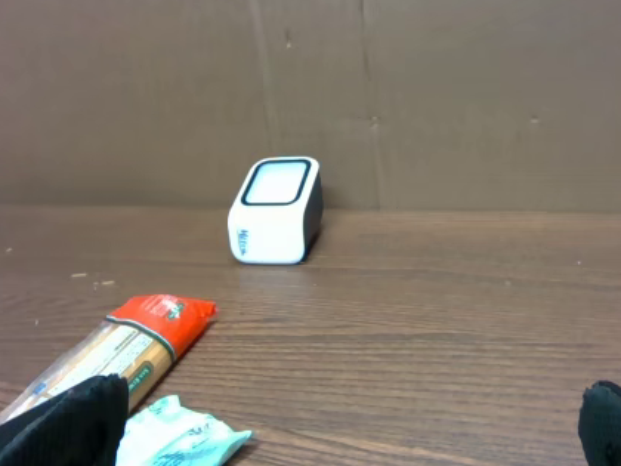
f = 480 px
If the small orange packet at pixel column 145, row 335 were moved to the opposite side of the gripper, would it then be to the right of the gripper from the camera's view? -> yes
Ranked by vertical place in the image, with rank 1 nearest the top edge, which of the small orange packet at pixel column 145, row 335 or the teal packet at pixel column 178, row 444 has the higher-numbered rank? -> the teal packet
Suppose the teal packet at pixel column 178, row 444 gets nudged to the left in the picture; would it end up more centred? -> no
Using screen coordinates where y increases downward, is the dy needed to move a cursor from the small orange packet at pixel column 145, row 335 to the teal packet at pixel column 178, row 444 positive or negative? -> positive
